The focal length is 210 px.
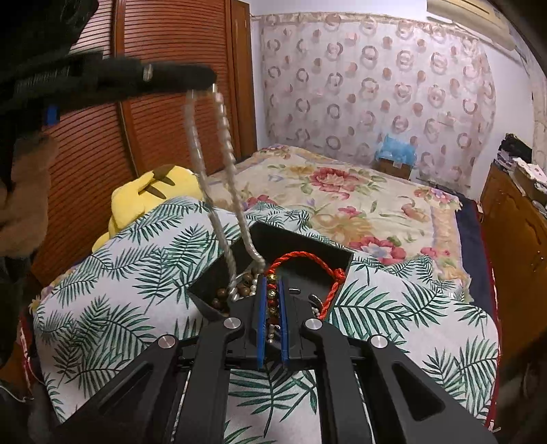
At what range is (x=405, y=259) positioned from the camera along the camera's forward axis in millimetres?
607

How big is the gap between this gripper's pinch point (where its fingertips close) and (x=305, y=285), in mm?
133

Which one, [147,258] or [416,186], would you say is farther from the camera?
[416,186]

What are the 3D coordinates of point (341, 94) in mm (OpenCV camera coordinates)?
(632, -1243, 1550)

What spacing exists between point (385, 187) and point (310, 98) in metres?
1.279

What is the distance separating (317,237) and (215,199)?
451mm

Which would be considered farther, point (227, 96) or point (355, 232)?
point (227, 96)

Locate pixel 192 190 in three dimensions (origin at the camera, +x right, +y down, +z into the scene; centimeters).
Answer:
(-28.7, -14.4, 71.8)

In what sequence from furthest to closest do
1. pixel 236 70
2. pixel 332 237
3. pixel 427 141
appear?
1. pixel 427 141
2. pixel 236 70
3. pixel 332 237

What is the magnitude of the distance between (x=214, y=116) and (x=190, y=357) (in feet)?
4.105

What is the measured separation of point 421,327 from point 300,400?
0.528 feet

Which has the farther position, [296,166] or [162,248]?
[296,166]

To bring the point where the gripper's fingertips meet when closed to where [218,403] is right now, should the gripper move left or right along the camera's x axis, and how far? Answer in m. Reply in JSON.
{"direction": "left", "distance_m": 0.017}

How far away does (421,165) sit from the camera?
149.6cm

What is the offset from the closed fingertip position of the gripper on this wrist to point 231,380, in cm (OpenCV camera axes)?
(-4.1, 11.2, 3.7)

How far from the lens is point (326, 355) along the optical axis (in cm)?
6.1

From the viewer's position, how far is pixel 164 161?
89.3 cm

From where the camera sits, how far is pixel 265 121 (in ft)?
6.963

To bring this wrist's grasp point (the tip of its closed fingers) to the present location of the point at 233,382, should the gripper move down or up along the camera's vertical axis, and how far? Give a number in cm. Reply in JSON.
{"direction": "down", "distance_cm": 11.2}

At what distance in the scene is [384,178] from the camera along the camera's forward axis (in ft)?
3.566

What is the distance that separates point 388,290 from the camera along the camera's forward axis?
228 millimetres

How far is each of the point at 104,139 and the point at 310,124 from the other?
1.811 m

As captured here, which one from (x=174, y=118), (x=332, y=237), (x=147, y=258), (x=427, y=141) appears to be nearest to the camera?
(x=147, y=258)

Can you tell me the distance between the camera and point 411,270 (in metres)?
0.488

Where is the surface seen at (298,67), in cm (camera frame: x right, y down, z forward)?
(25.3, -157.0, 156.4)

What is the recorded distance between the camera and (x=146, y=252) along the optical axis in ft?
1.033

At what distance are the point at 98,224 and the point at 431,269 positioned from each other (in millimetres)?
1273
